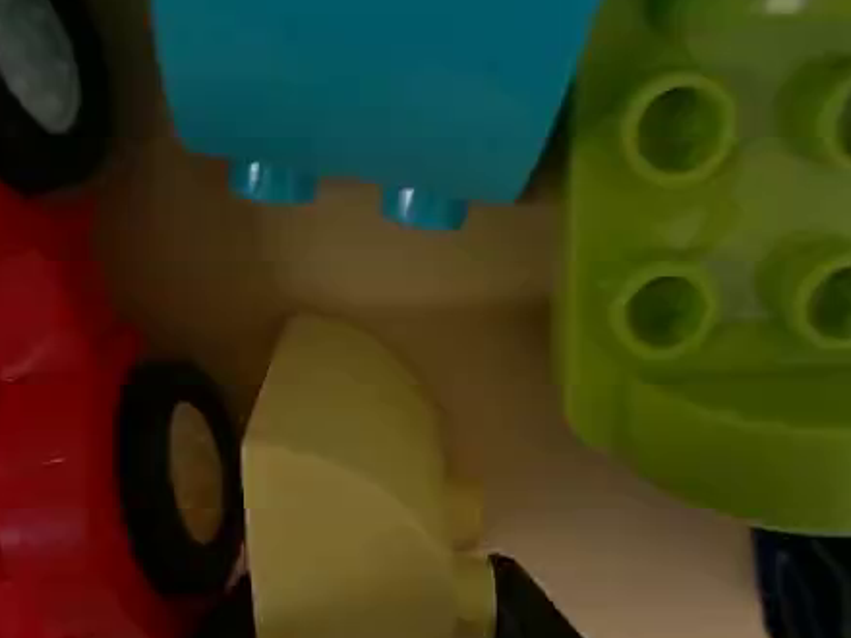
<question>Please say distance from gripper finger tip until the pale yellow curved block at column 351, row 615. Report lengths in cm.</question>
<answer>Roughly 2.2 cm.</answer>
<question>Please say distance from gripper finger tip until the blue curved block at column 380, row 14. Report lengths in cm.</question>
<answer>Roughly 7.0 cm.</answer>
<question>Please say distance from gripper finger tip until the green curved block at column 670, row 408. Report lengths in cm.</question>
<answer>Roughly 4.5 cm.</answer>
